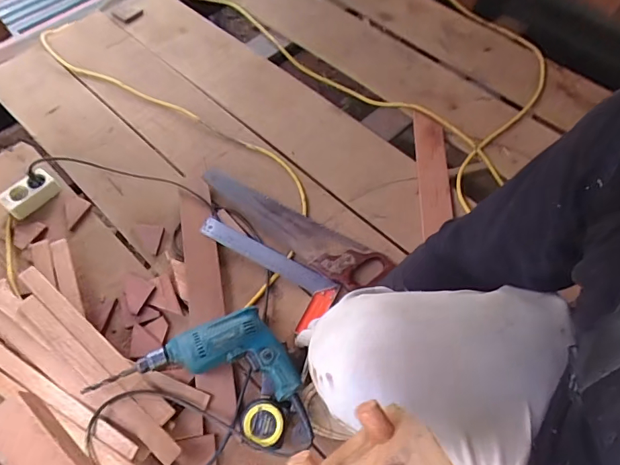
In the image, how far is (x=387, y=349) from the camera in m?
0.32

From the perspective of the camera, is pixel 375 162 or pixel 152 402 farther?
pixel 375 162

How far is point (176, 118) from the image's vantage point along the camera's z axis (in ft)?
3.31

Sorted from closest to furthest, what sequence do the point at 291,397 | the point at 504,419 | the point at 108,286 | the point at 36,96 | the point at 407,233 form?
the point at 504,419, the point at 291,397, the point at 108,286, the point at 407,233, the point at 36,96

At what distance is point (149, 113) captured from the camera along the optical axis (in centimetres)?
101.8

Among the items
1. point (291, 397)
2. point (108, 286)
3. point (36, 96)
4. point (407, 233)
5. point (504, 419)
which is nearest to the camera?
point (504, 419)

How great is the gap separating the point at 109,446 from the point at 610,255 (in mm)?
693

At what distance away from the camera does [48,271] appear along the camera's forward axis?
0.77m

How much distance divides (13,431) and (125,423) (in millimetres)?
459

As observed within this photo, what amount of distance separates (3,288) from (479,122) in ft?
3.67

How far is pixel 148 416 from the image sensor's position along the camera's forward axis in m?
0.66

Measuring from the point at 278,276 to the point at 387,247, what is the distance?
23.7 cm

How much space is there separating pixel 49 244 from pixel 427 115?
877 mm

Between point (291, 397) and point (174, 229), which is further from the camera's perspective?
point (174, 229)

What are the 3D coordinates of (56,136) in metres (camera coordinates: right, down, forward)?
(-0.616, -0.234, 0.998)

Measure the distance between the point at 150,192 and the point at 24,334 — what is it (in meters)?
0.35

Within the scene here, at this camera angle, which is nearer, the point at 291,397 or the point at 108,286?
the point at 291,397

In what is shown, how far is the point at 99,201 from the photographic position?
890 millimetres

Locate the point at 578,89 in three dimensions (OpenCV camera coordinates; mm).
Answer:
(694, -369, 1095)

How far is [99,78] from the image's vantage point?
1.08 metres

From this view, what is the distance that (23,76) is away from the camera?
3.502 feet

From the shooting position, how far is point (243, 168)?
0.93 m

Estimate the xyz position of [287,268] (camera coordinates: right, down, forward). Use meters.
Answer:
(-0.046, 0.071, 0.827)
